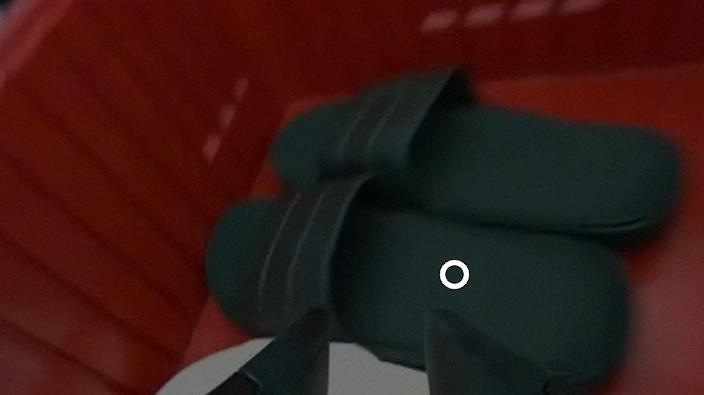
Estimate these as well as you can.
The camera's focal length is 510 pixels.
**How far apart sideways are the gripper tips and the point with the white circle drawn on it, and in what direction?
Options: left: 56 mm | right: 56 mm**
right: 56 mm

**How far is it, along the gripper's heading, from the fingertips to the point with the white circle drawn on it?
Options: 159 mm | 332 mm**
159 mm

